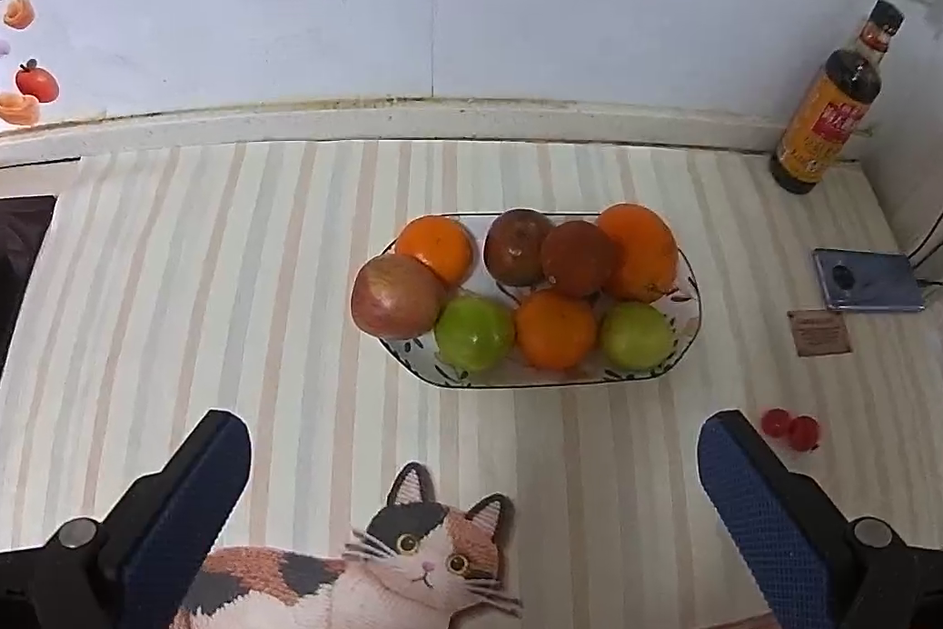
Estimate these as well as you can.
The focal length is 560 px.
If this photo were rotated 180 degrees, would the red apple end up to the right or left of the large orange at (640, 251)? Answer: Right.
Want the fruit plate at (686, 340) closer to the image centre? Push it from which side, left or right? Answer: Right.
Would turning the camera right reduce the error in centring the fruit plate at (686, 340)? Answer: Yes.
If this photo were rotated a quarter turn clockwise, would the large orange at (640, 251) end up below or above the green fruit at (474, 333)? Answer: Below.
